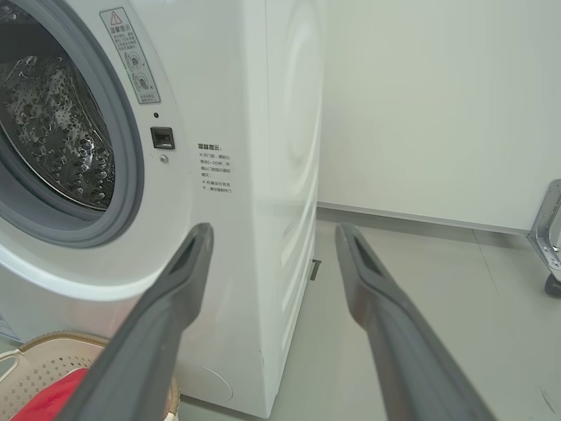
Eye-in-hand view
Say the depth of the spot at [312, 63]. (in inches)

19.6

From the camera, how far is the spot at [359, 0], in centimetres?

70.6

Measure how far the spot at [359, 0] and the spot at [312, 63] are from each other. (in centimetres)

33.3

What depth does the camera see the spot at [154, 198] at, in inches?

12.8

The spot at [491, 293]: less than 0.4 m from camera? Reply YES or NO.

NO

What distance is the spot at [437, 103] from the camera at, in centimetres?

76.1

